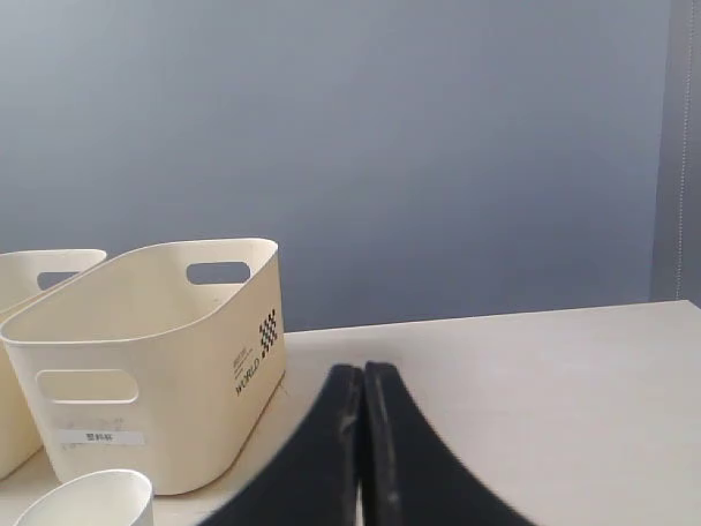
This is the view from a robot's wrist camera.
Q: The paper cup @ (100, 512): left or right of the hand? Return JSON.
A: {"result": "left"}
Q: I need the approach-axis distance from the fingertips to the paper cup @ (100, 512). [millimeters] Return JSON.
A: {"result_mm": 176}
